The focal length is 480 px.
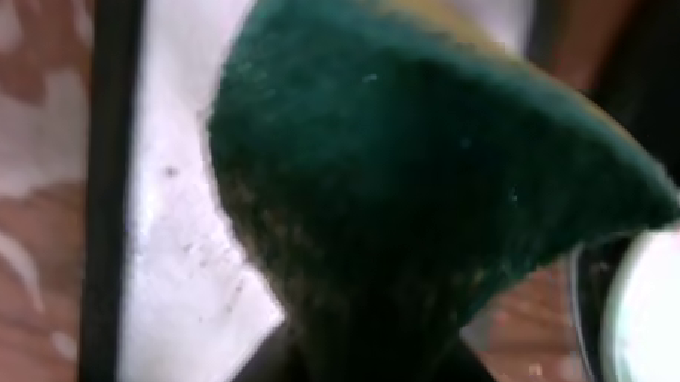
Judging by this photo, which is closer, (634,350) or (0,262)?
(634,350)

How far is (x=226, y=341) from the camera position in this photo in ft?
0.855

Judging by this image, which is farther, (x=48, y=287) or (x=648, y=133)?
(x=48, y=287)

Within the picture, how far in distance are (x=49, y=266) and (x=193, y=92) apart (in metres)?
0.138

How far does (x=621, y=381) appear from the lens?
24.2 cm

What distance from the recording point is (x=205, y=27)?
22.3 centimetres

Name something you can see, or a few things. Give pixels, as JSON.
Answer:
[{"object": "dark green sponge", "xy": [409, 182]}]

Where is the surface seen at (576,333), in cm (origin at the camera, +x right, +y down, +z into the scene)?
(12.3, 7.4, 24.7)

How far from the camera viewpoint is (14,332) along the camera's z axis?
29.4 centimetres

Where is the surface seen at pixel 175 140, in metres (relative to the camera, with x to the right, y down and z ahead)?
(-0.080, -0.025, 0.239)

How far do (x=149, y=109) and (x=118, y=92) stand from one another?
0.021 m

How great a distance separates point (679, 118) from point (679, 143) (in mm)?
12

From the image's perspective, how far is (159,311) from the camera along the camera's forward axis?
26.1 cm

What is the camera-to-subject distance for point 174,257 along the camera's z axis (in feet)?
0.832

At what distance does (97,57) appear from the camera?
0.247m

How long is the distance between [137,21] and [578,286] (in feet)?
0.812

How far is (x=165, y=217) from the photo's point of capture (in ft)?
0.817

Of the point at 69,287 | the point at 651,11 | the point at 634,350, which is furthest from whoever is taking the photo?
the point at 69,287
